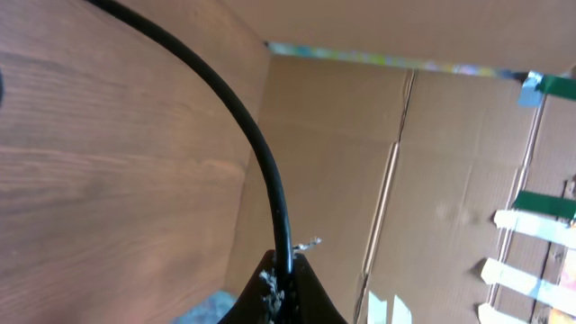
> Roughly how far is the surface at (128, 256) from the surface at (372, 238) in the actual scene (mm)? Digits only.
610
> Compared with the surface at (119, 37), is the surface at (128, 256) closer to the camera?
No.
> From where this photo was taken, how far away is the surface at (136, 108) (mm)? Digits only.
522
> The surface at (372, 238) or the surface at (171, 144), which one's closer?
surface at (171, 144)
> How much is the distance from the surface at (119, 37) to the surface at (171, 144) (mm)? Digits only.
228
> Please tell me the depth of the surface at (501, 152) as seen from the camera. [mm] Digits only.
731
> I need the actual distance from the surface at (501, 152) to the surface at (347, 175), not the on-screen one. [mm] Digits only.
392
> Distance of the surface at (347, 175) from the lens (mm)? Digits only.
858
